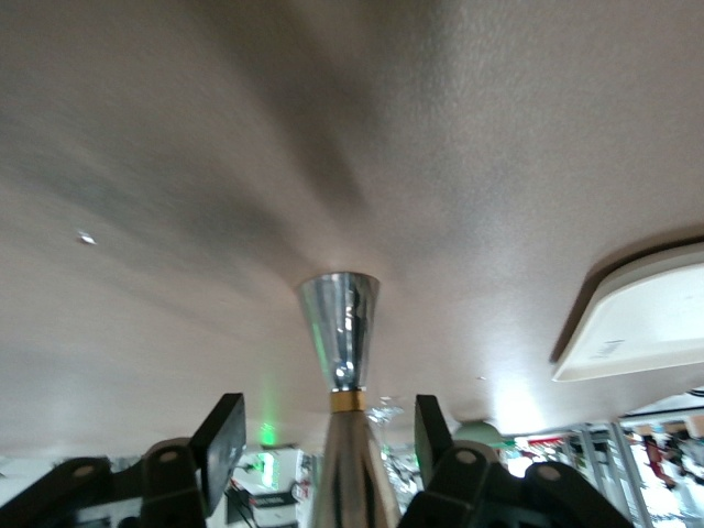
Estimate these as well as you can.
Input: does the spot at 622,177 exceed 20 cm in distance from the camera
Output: No.
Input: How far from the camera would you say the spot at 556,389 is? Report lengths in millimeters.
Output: 625 mm.
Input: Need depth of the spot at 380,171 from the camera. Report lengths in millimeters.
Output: 124 mm.
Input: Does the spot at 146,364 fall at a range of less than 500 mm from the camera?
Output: Yes.
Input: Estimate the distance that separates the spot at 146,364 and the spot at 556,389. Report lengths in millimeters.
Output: 563 mm.
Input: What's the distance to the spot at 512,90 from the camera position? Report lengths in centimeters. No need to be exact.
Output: 10 cm.
